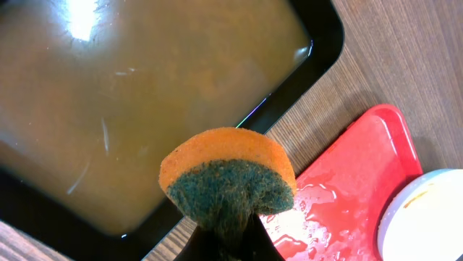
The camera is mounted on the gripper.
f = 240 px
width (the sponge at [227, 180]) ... 4.0 cm
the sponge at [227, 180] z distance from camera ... 7.0 cm
